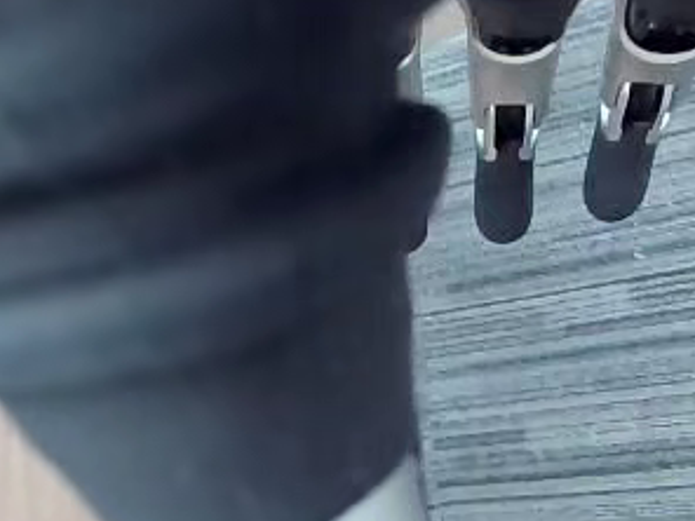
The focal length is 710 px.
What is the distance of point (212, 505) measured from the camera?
53mm

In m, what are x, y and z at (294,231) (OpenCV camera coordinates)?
(-0.003, -0.002, 0.048)

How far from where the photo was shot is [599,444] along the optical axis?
1.846 feet

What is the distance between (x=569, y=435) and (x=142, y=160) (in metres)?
0.59

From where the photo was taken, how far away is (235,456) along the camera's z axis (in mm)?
52

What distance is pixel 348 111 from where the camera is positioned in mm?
48

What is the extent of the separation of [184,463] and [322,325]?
0.01m

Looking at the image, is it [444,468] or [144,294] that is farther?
[444,468]

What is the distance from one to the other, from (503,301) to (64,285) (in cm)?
60.3

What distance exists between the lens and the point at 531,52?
0.451 feet

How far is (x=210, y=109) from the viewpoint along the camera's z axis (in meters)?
0.04

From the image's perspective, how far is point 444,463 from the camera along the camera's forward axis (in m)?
0.62

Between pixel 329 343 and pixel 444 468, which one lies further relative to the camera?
pixel 444 468

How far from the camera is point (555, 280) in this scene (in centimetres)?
61.3

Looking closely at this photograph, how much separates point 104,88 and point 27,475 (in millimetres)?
796

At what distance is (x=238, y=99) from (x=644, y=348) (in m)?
0.58

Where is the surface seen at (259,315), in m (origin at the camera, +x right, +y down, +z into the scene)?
(-0.006, 0.004, 0.048)

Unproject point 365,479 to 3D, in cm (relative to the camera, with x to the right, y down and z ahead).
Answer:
(0.1, 1.8, 5.6)

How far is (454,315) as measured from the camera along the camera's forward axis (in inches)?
25.55

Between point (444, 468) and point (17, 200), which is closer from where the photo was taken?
point (17, 200)
